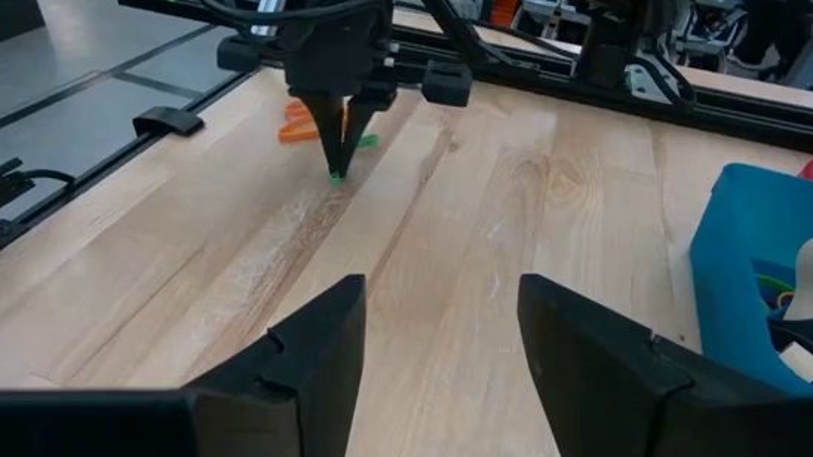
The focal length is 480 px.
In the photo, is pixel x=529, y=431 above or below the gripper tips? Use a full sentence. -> Pixel x=529, y=431 appears below the gripper tips in the photo.
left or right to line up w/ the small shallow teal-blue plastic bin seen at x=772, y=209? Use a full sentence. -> Horizontally, the small shallow teal-blue plastic bin is offset from the gripper to the right.
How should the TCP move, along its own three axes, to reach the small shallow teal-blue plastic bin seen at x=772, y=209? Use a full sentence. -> The TCP reaches the small shallow teal-blue plastic bin seen at x=772, y=209 after a tool-frame translation of 254 mm right, 61 mm down and 218 mm forward.
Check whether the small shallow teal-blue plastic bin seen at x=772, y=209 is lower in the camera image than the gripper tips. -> No.
